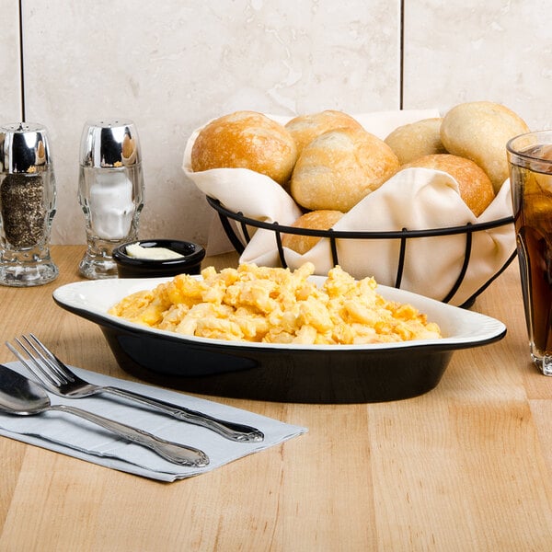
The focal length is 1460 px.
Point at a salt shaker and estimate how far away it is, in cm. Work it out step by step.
Pixel: (109, 191)
Edge pixels: (102, 278), (113, 120)
Span in the image = sqrt((113 - 102)**2 + (278 - 120)**2) = 158 px
Real span ~ 11.3 cm
Distance = focal length * real span / span in the image = 1460 * 11.3 / 158 = 104.4 cm
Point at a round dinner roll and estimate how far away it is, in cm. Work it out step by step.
Pixel: (341, 169)
Edge pixels: (291, 191), (390, 148)
Span in the image = sqrt((390 - 291)**2 + (191 - 148)**2) = 108 px
Real span ~ 7.0 cm
Distance = focal length * real span / span in the image = 1460 * 7.0 / 108 = 94.6 cm
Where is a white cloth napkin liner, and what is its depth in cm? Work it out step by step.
Pixel: (375, 214)
Edge pixels: (185, 173), (513, 245)
Span in the image = sqrt((513 - 185)**2 + (245 - 173)**2) = 336 px
Real span ~ 20.9 cm
Distance = focal length * real span / span in the image = 1460 * 20.9 / 336 = 90.8 cm
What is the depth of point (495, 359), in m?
0.871
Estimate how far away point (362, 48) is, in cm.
109.8
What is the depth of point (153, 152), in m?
1.131
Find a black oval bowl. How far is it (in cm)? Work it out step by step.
Pixel: (281, 361)
Edge pixels: (53, 298), (499, 339)
Span in the image = sqrt((499 - 53)**2 + (339 - 298)**2) = 448 px
Real span ~ 24.2 cm
Distance = focal length * real span / span in the image = 1460 * 24.2 / 448 = 78.9 cm
